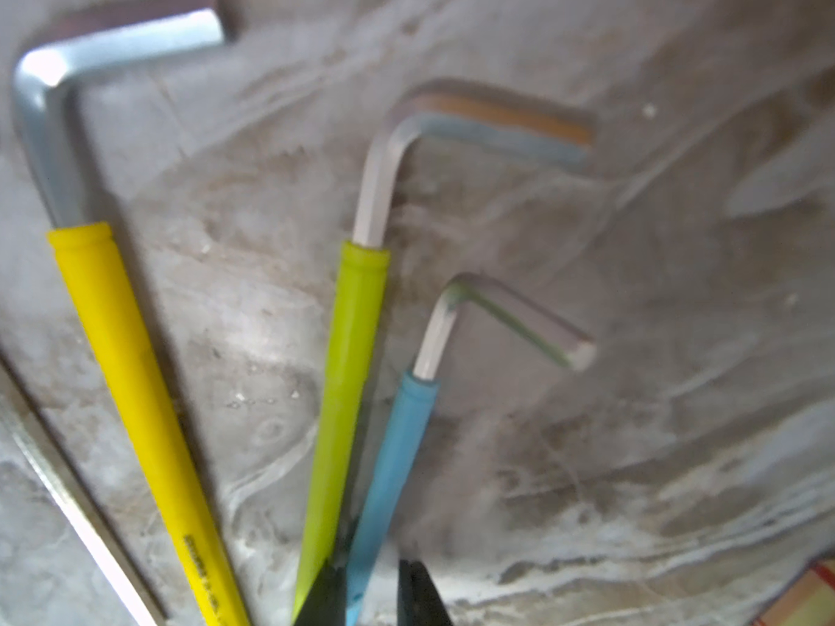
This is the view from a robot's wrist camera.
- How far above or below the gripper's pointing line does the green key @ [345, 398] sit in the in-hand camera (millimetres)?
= up 46
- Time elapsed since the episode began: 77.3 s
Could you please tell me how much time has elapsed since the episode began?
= The elapsed time is 77.3 seconds.
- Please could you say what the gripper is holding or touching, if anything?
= Possibly the blue-sleeved hex key, between its tips
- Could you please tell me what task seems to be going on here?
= Picking up or sorting hex keys
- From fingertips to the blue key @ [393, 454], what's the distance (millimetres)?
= 33
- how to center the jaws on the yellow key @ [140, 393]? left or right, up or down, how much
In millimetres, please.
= left 45, up 46
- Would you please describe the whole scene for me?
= Several L-shaped hex keys with yellow, green and blue sleeves lie on a marbled grey-brown surface. A bare metal rod is partly visible at the left edge, and a small red and yellow object peeks in at the bottom right corner. Dark gripper tips show at the bottom edge.
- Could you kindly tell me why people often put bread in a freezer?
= Freezing bread keeps it from going stale or mouldy for much longer.
